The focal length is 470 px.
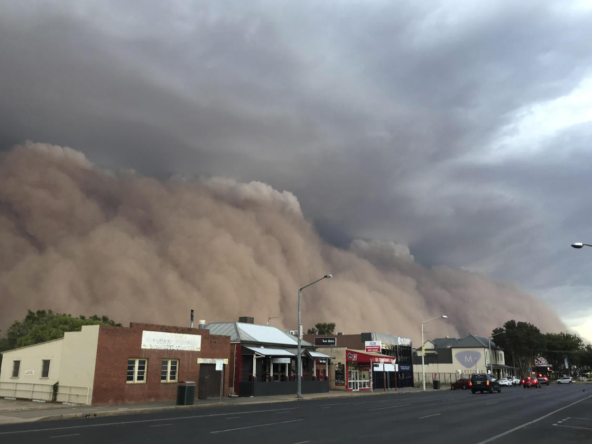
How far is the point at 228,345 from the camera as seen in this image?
37.6 metres

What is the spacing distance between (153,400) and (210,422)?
13.7 meters

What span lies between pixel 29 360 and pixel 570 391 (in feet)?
186

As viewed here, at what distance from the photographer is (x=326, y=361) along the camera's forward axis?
170ft

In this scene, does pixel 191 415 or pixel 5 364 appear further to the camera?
pixel 5 364

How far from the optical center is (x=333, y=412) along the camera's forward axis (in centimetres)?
2471

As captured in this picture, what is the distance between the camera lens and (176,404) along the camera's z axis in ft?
94.2

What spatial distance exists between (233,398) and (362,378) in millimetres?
23943

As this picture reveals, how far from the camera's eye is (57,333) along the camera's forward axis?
204 feet

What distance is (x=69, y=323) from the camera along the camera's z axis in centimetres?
6786

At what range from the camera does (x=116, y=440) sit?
1382 centimetres

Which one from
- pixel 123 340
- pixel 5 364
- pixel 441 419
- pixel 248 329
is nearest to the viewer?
pixel 441 419

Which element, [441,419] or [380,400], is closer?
[441,419]

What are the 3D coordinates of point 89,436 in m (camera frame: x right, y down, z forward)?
(-6.57, 6.85, 14.85)

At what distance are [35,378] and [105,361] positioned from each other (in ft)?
24.3

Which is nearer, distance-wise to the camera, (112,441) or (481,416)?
(112,441)

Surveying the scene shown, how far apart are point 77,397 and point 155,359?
5259 millimetres

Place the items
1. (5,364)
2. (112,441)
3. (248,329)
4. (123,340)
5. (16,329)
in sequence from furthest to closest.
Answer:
(16,329)
(248,329)
(5,364)
(123,340)
(112,441)

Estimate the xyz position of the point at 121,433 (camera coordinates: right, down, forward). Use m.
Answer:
(-5.85, 7.12, 15.68)

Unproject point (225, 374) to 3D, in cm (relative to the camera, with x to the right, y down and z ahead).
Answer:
(-562, 1222, 3719)

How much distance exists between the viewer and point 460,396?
138ft

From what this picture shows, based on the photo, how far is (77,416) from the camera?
22.2 metres

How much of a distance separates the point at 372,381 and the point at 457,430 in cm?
4345
